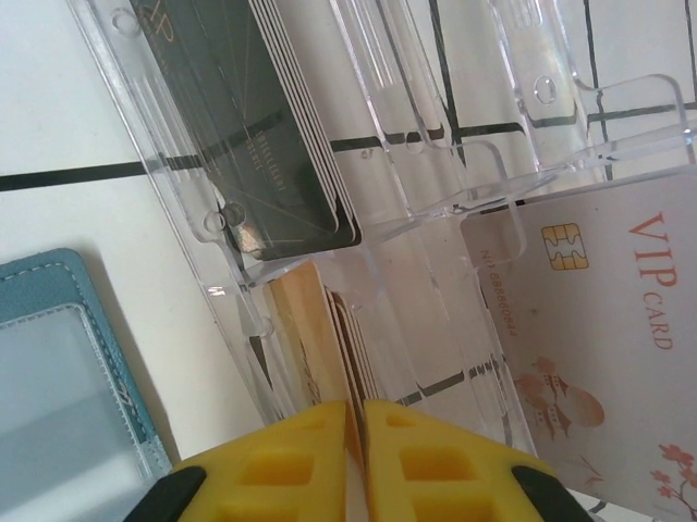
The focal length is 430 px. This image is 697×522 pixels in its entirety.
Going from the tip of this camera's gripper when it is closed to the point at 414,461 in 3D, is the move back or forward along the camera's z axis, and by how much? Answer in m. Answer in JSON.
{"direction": "back", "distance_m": 0.024}

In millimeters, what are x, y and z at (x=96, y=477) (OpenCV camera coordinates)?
(-66, 56, 112)

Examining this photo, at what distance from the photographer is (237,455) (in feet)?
0.223

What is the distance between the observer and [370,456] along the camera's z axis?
0.068 m

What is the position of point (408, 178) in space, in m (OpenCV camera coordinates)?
(0.023, -0.033, 0.166)

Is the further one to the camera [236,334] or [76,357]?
[236,334]

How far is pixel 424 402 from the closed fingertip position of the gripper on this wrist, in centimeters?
8.3

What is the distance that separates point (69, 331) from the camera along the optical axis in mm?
110

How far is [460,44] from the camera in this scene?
178 millimetres

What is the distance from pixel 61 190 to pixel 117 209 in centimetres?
1.4

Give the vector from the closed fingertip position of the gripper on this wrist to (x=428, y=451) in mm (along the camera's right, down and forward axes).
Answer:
(11, -4, -23)

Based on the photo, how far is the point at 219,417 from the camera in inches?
5.30

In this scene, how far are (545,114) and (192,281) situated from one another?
0.573 feet

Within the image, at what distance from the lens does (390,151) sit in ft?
0.532

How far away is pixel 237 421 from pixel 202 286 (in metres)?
0.045

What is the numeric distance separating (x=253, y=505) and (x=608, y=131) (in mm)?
246

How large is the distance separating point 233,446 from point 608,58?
10.18 inches

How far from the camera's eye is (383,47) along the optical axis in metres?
0.161

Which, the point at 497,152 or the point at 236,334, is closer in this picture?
the point at 236,334

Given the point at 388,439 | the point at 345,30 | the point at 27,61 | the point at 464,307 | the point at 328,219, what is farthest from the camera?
the point at 464,307

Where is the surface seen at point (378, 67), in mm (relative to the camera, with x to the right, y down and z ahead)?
(11, -74, 160)

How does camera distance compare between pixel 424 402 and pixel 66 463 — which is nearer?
pixel 66 463

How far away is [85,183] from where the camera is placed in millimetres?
118

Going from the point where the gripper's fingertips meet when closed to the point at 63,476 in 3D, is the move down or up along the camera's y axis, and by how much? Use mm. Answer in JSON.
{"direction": "down", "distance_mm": 19}

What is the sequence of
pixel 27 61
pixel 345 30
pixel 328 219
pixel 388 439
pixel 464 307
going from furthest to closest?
pixel 464 307, pixel 345 30, pixel 27 61, pixel 328 219, pixel 388 439

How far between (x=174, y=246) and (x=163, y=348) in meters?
0.031

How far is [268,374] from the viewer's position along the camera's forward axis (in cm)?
14.2
